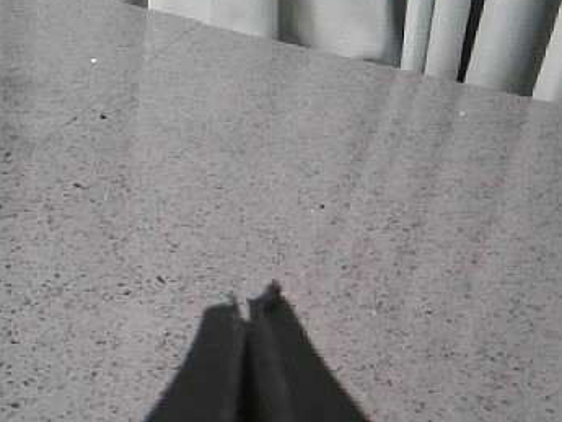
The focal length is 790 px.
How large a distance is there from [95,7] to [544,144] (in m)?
0.414

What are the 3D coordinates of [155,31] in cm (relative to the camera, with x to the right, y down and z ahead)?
(-11.1, -15.9, 69.5)

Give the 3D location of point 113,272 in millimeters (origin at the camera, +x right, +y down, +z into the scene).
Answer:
(-85, 31, 404)

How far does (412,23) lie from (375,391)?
41.4 centimetres

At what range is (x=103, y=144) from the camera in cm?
51.3

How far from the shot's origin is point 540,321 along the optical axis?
421mm

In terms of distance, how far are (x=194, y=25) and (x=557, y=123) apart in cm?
32.5

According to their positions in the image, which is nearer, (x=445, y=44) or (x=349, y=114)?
(x=349, y=114)

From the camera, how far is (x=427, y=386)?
0.369 metres

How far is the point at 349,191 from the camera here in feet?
1.659

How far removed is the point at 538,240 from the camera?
0.486 m

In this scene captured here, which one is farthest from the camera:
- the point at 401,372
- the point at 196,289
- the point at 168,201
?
the point at 168,201

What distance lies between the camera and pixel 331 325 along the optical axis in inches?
15.57

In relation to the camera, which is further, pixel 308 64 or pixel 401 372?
pixel 308 64

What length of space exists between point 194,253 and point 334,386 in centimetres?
34.2

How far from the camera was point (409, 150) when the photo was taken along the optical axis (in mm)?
565

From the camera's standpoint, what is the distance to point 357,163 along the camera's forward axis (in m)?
0.539

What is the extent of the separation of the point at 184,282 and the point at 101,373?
73mm

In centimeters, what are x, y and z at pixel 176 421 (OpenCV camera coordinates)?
(-1.1, 2.1, 8.3)

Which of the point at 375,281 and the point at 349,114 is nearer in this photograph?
the point at 375,281

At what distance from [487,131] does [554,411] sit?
28.5 centimetres

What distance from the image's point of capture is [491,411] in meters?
0.362

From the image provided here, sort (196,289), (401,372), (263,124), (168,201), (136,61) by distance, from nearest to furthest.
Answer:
1. (401,372)
2. (196,289)
3. (168,201)
4. (263,124)
5. (136,61)
